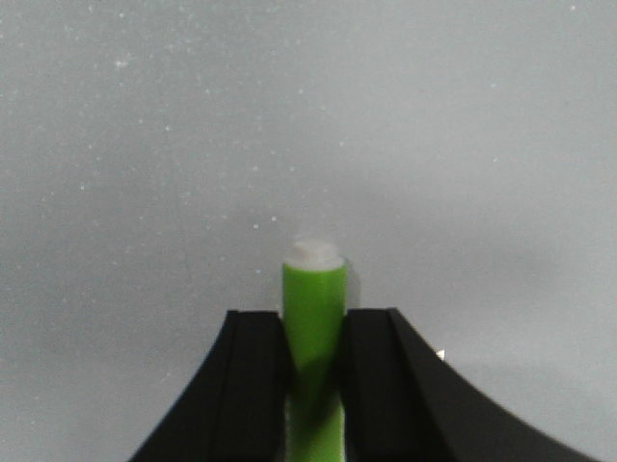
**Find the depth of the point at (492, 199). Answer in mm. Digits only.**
115

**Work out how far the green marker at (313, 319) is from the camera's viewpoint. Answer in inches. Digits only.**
4

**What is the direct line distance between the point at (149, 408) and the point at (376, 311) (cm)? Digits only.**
6

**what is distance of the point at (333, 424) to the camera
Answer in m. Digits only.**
0.11

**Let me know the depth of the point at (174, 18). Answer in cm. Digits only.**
11

